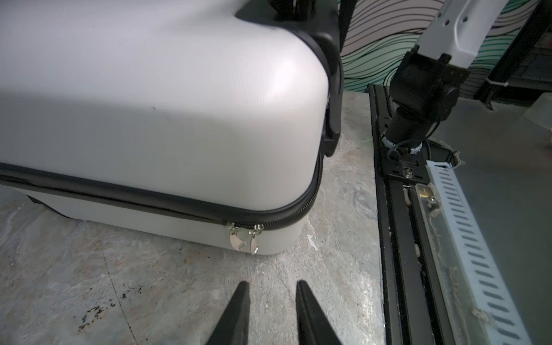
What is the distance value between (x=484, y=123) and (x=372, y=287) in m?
0.48

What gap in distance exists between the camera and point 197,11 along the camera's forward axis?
0.12 meters

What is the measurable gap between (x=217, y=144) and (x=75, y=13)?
0.11 metres

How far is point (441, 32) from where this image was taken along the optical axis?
0.25 m

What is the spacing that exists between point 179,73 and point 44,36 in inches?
3.23

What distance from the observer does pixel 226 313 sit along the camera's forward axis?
68 millimetres

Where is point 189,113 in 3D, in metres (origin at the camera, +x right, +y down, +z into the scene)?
(-0.041, -0.028, 0.093)

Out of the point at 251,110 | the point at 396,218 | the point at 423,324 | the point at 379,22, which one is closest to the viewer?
the point at 251,110

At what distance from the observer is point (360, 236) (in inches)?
9.89

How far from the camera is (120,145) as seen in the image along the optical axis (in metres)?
0.11

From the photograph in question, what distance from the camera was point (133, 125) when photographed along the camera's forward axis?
102 millimetres

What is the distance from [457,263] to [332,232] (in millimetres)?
144

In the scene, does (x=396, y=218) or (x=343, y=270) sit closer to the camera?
(x=343, y=270)

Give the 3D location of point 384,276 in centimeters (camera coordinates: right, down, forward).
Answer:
(12.8, 10.9, 22.1)

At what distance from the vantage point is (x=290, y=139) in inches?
4.00

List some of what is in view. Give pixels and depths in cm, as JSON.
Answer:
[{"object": "zippers", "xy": [167, 203], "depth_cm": 13.9}]

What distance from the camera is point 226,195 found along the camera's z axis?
0.13 m

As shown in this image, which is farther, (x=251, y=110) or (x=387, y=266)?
(x=387, y=266)
